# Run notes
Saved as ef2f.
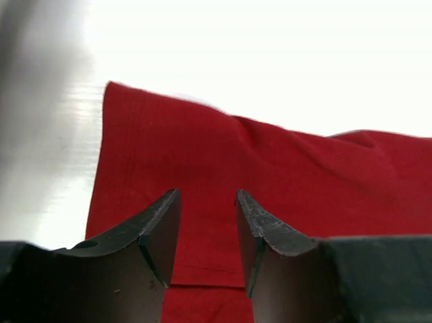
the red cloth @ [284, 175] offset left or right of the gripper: Right: 2.2 inches.
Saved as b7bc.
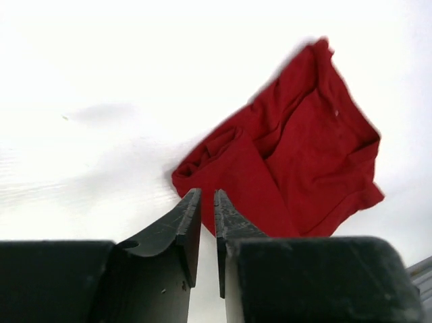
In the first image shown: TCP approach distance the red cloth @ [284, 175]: 1.5 inches.
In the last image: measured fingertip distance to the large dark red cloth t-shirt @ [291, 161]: 7.9 inches.
